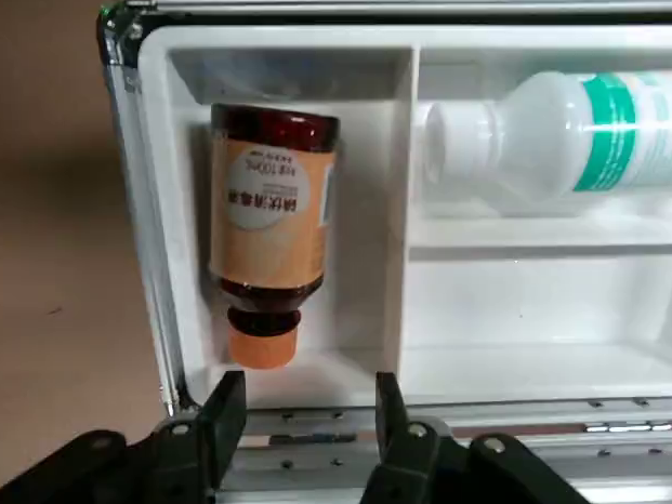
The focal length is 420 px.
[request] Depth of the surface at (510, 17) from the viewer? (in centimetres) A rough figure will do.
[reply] approx. 13 cm
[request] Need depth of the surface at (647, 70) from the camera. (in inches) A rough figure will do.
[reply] approx. 6 in
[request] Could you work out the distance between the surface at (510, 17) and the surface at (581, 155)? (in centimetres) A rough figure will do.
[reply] approx. 5 cm
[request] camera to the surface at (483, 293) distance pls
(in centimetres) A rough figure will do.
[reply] approx. 20 cm
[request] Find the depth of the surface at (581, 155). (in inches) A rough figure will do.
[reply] approx. 5 in
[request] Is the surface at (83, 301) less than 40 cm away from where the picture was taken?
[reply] yes
